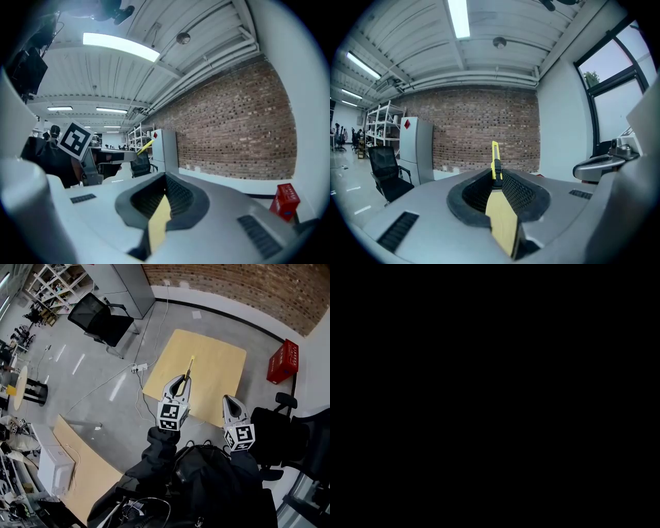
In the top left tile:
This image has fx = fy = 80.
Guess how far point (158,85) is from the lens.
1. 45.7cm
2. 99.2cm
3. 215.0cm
3
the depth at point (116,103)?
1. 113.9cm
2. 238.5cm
2
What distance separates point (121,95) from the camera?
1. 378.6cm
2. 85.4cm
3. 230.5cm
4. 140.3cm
3
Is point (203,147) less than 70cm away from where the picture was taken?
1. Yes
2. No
2
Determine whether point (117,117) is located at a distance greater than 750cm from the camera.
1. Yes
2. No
2
